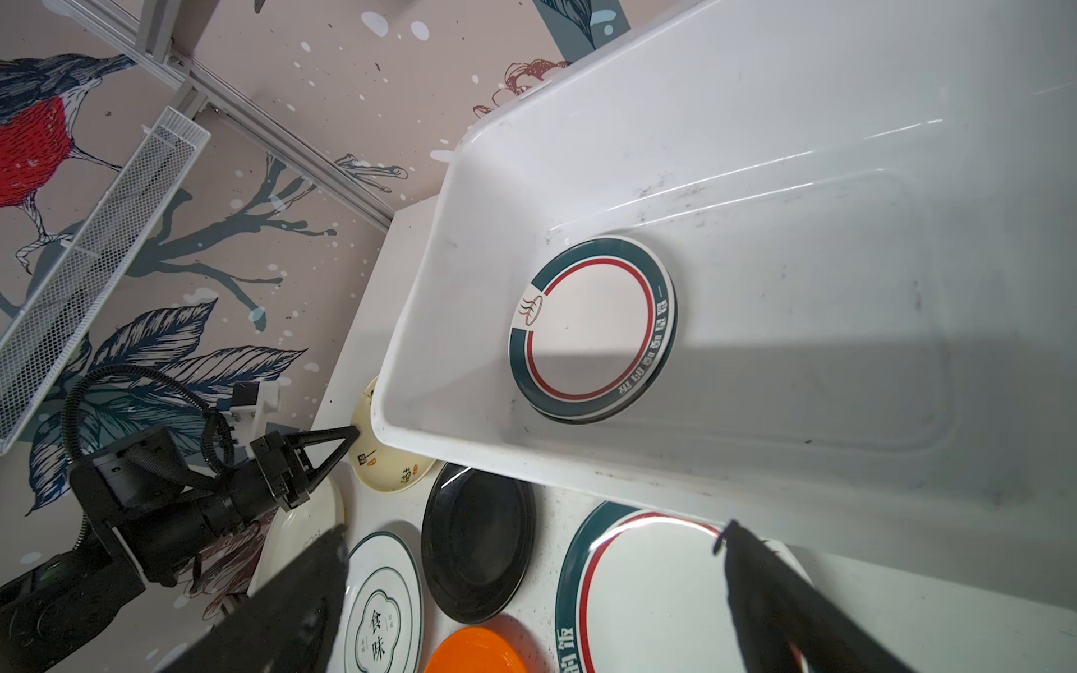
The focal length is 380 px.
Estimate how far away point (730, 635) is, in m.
0.235
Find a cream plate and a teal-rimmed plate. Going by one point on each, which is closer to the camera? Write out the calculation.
Cream plate: pixel (297, 526), depth ≈ 57.4 cm
Teal-rimmed plate: pixel (592, 330), depth ≈ 37.6 cm
Depths: 37.6 < 57.4
Closer to the camera: teal-rimmed plate
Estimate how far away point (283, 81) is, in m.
0.609
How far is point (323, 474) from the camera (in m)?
0.434
